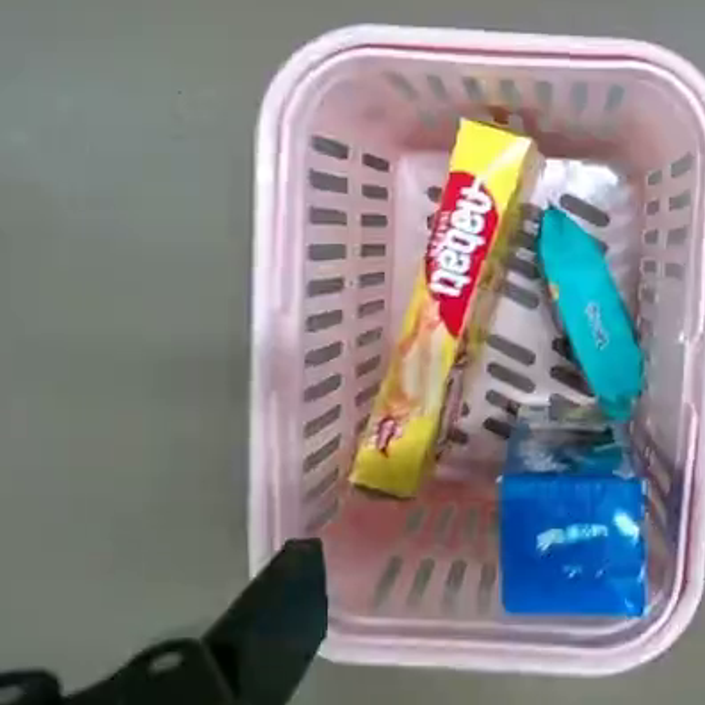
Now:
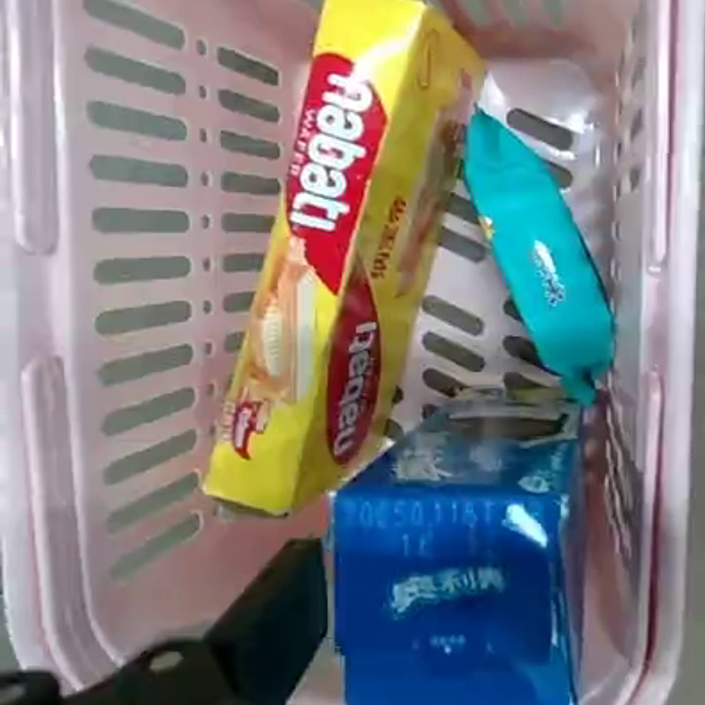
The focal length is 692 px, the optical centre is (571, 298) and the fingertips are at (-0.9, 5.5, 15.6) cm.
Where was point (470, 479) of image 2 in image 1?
[582, 470]
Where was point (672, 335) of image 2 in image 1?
out of view
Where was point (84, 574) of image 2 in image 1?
[295, 529]
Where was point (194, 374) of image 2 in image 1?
[342, 394]
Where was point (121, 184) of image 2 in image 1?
[317, 262]
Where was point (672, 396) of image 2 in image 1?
[704, 418]
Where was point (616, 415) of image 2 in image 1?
[648, 428]
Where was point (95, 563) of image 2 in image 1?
[299, 523]
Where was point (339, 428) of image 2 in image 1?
[440, 434]
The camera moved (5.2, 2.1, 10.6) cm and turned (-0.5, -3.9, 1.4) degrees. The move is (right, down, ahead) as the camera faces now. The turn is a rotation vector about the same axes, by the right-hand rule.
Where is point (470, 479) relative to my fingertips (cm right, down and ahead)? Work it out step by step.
In image 1: (582, 470)
Lens distortion: small
Corrected for the turn = (582, 470) rotated by (0.5, 3.9, -1.4) degrees = (633, 463)
Disparity in x = 633 - 470 = 163 px
Pixels from centre = 633 - 571 = 62 px
Depth = (focal length · move right - pixels from centre · move ahead) / disparity = (692 · 5.2 - 62 · 10.6) / 163 = (3598.4 - 657.2) / 163 = 2941.2 / 163 = 18.0 cm
Right of the camera = (x - centre x) · depth / focal length = (470 - 571) · 18.0 / 692 = -2.6 cm
Down from the camera = (y - centre y) · depth / focal length = (479 - 298) · 18.0 / 692 = 4.7 cm
From the fingertips = (right, down, depth) - fingertips = (-2.6, 4.7, 18.0) - (-0.9, 5.5, 15.6) = (-1.7, -0.8, 2.4) cm
Would the fingertips close on that exact spot? no
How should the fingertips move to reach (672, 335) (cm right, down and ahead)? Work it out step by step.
In image 1: out of view, so can't triangulate
Depth by eye ≈ 18.6 cm
Right of the camera = (x - centre x) · depth / focal length = (672 - 571) · 18.6 / 692 = 2.7 cm
Down from the camera = (y - centre y) · depth / focal length = (335 - 298) · 18.6 / 692 = 1.0 cm
From the fingertips = (right, down, depth) - fingertips = (2.7, 1.0, 18.6) - (-0.9, 5.5, 15.6) = (3.6, -4.5, 3.0) cm
Would the fingertips close on that exact spot? no
